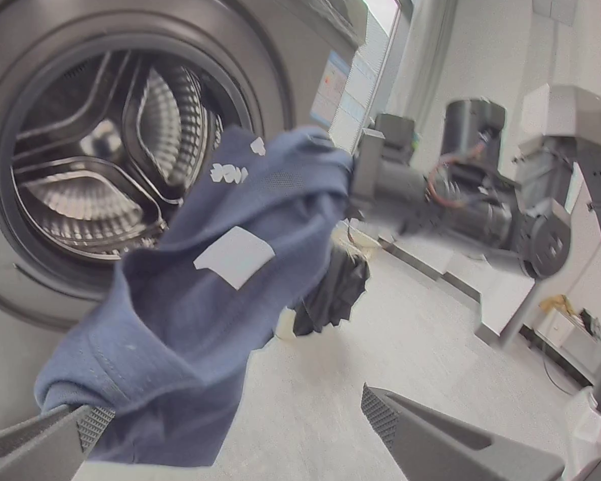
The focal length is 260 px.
Prompt: Estimate depth: the surface at x=336, y=175.
Options: 17 cm | 27 cm | 70 cm | 44 cm
Response: 17 cm

Prompt: Where along the depth axis is the surface at x=387, y=469, counting from the camera?
Options: 350 cm | 184 cm | 51 cm | 97 cm
Response: 51 cm

Prompt: From the surface at x=387, y=469, how far is the surface at x=0, y=228?
Options: 147 cm | 86 cm
Response: 86 cm

Prompt: The surface at x=46, y=244 is how far from the camera?
Options: 7 cm | 4 cm | 13 cm | 23 cm
Response: 23 cm

Prompt: Please report the distance between the lens and the surface at x=52, y=223.
Options: 37 cm | 16 cm | 11 cm | 24 cm
Response: 37 cm

Prompt: distance camera the surface at x=0, y=228
Options: 10 cm | 7 cm | 15 cm
Response: 15 cm

